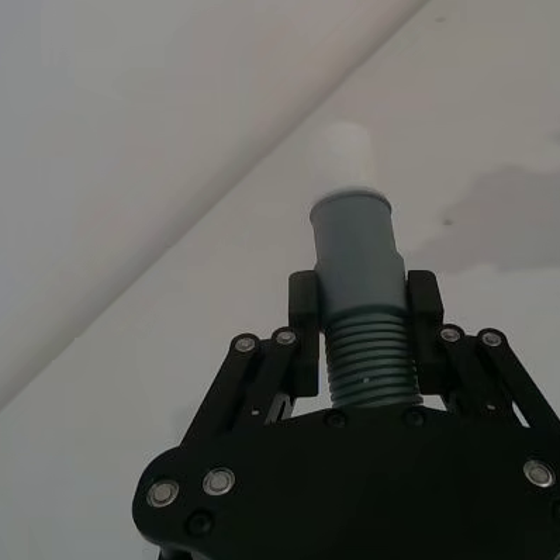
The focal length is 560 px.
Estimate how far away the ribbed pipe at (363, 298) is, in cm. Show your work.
Actual size ≈ 2.4 cm
Endpoints: (321, 304), (405, 293)
Apparent size = √((405 - 321)² + (304 - 293)²) = 85 px
Distance from the camera = focal length · actual size / apparent size = 560 · 2.4 / 85 = 15.8 cm
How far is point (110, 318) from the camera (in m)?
0.345
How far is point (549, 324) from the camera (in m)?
0.290
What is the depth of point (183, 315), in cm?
33.5
